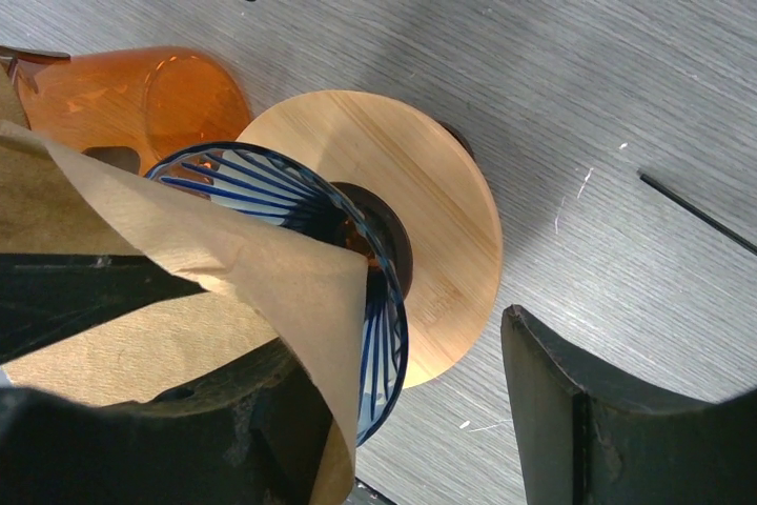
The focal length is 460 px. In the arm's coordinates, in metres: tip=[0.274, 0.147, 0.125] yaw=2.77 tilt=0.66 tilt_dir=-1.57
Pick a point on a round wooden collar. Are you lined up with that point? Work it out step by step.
Round wooden collar: pixel (374, 146)
Going straight down, the gripper lands at: (440, 292)
Gap right in the image ≈ -0.024 m
Gap up in the image ≈ 0.053 m
Image right, in the arm's axes = (cos(yaw), sin(yaw)) = (cos(2.77), sin(2.77)) = (-0.932, 0.363)
Image up, in the arm's axes = (-sin(yaw), cos(yaw)) = (-0.363, -0.932)
Move = gap right × image right + gap up × image up = -0.024 × (-0.932, 0.363) + 0.053 × (-0.363, -0.932) = (0.003, -0.058) m
New position = tip + move = (0.274, 0.147) + (0.003, -0.058) = (0.277, 0.089) m
Distance to move = √(0.003² + (-0.058)²) = 0.058 m
Lined up (within 0.02 m)? 0.058 ≥ 0.02, so no
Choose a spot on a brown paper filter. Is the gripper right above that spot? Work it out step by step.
Brown paper filter: pixel (285, 281)
Going straight down, the gripper lands at: (440, 292)
Gap right in the image ≈ -0.013 m
Gap up in the image ≈ 0.028 m
Image right, in the arm's axes = (cos(yaw), sin(yaw)) = (cos(2.77), sin(2.77)) = (-0.932, 0.363)
Image up, in the arm's axes = (-sin(yaw), cos(yaw)) = (-0.363, -0.932)
Move = gap right × image right + gap up × image up = -0.013 × (-0.932, 0.363) + 0.028 × (-0.363, -0.932) = (0.002, -0.031) m
New position = tip + move = (0.274, 0.147) + (0.002, -0.031) = (0.276, 0.116) m
Distance to move = √(0.002² + (-0.031)²) = 0.031 m
Lined up (within 0.02 m)? 0.031 ≥ 0.02, so no
